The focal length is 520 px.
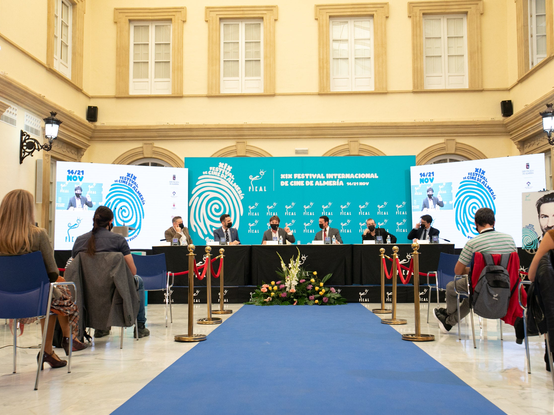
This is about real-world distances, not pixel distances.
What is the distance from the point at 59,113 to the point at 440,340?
8.31m

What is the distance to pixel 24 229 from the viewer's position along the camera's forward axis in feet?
11.4

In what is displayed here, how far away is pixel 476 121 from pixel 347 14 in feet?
12.3

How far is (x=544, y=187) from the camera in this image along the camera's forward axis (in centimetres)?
902

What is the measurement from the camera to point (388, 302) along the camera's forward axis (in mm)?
7849

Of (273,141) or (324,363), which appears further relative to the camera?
(273,141)

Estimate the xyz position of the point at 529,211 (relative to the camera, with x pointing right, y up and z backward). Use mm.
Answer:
(4030, -71, -8247)

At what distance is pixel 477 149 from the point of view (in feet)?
37.2

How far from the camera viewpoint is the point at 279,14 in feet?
38.6

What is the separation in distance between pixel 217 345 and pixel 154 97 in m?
8.36

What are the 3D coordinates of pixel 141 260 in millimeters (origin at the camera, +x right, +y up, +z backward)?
(-1504, -585, -5837)

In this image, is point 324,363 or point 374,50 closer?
point 324,363

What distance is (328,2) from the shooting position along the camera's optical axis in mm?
11778

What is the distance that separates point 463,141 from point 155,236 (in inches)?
272

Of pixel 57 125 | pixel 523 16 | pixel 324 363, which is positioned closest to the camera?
pixel 324 363

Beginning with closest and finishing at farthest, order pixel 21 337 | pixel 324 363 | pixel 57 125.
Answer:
1. pixel 324 363
2. pixel 21 337
3. pixel 57 125

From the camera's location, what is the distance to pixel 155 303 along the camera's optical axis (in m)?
8.41

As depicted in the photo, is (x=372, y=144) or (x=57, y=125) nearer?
(x=57, y=125)

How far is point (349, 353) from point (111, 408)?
2.00m

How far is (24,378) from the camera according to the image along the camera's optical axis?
3528 millimetres

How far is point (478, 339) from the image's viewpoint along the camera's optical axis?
16.0 ft

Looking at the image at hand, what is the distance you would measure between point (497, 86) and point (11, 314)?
35.5ft

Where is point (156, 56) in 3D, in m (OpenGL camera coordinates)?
(-2.75, 3.47, -12.02)
